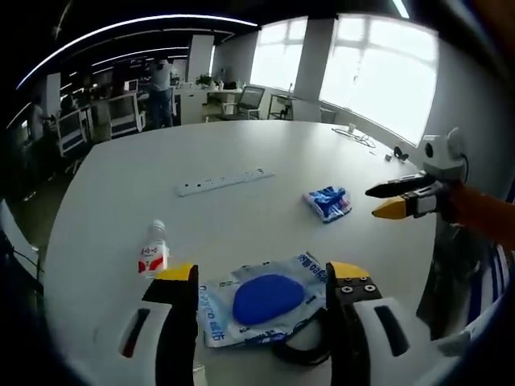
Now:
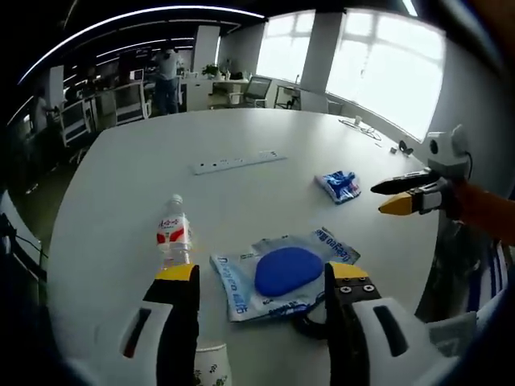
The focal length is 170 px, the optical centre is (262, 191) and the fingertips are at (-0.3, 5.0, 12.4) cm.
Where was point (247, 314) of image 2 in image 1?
[223, 341]
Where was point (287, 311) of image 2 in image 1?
[264, 340]
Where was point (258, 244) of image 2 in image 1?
[238, 272]
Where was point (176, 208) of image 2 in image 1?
[157, 235]
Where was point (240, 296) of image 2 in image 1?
[218, 323]
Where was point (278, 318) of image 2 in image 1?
[254, 347]
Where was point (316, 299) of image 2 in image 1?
[294, 329]
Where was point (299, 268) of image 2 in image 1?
[279, 296]
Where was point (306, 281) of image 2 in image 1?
[285, 310]
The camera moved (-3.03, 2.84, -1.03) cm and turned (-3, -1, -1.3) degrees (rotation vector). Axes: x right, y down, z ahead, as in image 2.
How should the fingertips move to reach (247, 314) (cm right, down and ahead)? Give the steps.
Same point in image 1: (223, 341)
Lens distortion: too large to triangulate
Depth ≈ 16.1 cm
Right of the camera ≈ -1.8 cm
Down from the camera ≈ 14.4 cm
From the fingertips = (right, down, depth) - fingertips = (-1.8, 14.4, 16.1) - (-0.3, 5.0, 12.4) = (-1.5, 9.4, 3.7) cm
Would the fingertips close on that exact spot? no
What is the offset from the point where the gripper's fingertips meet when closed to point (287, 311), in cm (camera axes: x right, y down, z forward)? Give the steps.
Same point in image 1: (264, 340)
Lens distortion: too large to triangulate
Depth ≈ 16.9 cm
Right of the camera ≈ 3.1 cm
Down from the camera ≈ 14.7 cm
From the fingertips = (right, down, depth) - fingertips = (3.1, 14.7, 16.9) - (-0.3, 5.0, 12.4) = (3.4, 9.7, 4.5) cm
Would the fingertips close on that exact spot? no
